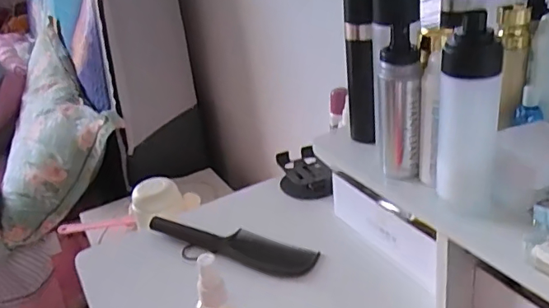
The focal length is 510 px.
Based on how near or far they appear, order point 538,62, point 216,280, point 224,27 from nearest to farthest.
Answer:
point 216,280 → point 538,62 → point 224,27

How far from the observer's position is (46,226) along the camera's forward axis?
1157 millimetres

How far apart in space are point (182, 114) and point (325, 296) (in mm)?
806

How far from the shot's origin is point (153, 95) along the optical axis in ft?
3.952

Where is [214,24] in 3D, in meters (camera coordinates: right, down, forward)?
(-0.123, -0.267, 1.052)

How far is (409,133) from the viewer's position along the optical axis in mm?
457

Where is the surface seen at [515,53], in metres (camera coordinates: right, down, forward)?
(0.234, -0.097, 0.497)

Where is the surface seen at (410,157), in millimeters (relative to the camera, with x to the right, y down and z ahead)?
(124, 3, 465)

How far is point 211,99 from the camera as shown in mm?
1191

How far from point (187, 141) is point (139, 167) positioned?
5.29 inches

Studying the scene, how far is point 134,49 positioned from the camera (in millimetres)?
1149

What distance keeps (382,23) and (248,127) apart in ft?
2.151

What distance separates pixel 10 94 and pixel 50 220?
605mm

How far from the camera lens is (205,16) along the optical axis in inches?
42.38

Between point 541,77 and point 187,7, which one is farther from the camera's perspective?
point 187,7

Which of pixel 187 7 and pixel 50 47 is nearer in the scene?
pixel 187 7

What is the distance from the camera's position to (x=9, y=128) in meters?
1.599

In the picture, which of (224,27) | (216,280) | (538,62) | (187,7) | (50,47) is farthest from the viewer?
(50,47)

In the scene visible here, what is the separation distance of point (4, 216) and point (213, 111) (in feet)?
1.793

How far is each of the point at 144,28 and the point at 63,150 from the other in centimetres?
33.4

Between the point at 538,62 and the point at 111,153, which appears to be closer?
the point at 538,62

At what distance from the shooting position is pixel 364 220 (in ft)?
1.872

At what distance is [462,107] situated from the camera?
1.243 feet
